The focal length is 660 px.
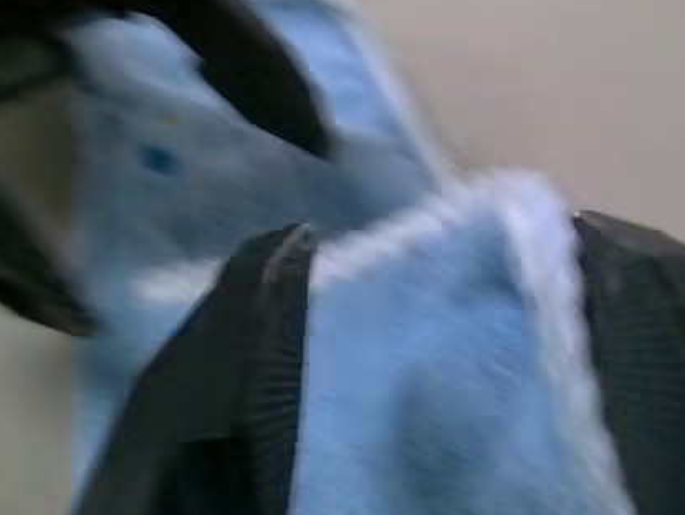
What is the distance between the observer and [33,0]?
0.525 feet

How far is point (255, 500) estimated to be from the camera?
0.067 m

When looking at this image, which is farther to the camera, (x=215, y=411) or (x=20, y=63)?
(x=20, y=63)

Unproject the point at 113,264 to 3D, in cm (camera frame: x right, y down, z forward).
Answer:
(-6.3, 0.1, 18.4)

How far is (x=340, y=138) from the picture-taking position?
0.208m

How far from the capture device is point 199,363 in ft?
0.225

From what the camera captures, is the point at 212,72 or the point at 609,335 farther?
the point at 212,72

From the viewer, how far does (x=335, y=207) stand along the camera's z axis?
194 millimetres

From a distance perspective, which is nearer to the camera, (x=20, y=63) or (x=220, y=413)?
(x=220, y=413)

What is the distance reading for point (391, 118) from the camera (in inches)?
8.45

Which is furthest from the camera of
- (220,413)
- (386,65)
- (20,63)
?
(386,65)

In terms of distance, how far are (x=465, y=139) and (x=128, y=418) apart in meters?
0.182

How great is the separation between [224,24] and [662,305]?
0.141m

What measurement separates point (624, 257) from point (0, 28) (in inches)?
5.89

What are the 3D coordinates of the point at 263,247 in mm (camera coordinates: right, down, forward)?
(-10, -1, 88)

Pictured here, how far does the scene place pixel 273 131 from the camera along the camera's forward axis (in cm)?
18.2

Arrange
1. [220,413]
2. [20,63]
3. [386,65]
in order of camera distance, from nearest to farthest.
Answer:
[220,413]
[20,63]
[386,65]

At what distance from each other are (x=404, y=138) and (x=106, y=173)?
0.093 meters

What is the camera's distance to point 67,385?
0.160 meters

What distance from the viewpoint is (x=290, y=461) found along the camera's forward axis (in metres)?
0.078

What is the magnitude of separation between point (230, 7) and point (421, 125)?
0.085 meters

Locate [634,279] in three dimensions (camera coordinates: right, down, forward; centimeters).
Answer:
(3.5, 0.3, 7.6)
